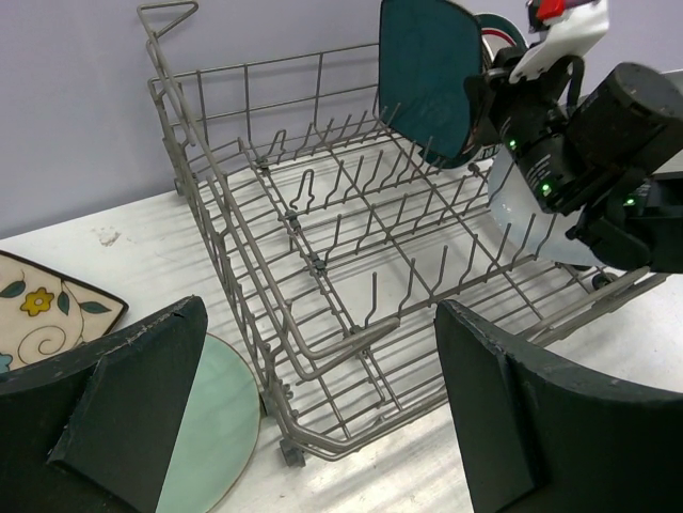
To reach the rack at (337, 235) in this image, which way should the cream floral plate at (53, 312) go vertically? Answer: Up
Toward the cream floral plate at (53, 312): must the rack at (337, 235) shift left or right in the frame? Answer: Left
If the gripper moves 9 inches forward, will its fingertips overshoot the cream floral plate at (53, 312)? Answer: Yes
